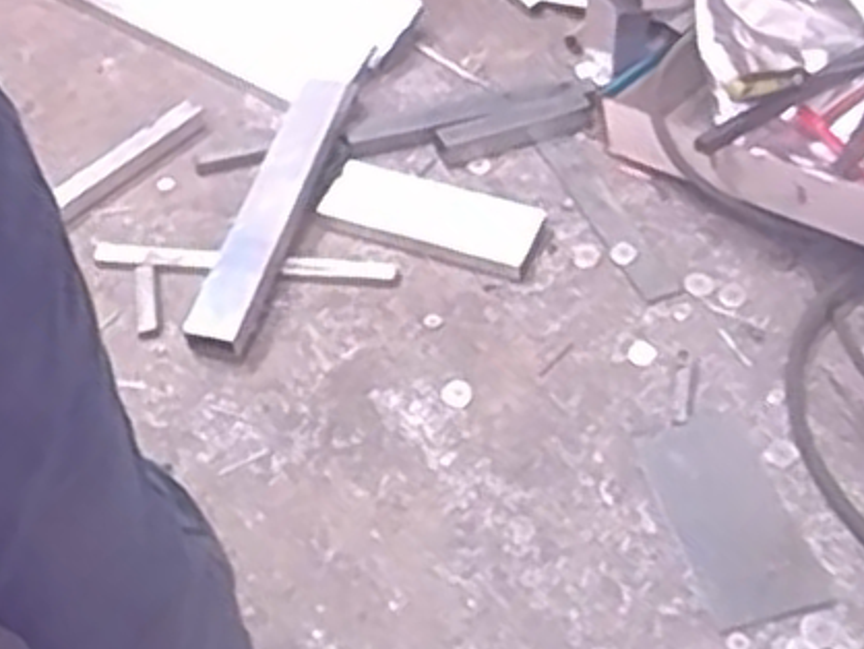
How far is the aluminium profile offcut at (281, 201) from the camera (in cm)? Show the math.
Opposite edges: (337, 79), (207, 354)
True span ≈ 30.2 cm
Apparent span = √((337 − 207)² + (354 − 79)²) = 304 px
Focal length ≈ 1340 px
Distance from the camera = focal length × true span / apparent span = 1340 × 30.2 / 304 = 133.1 cm
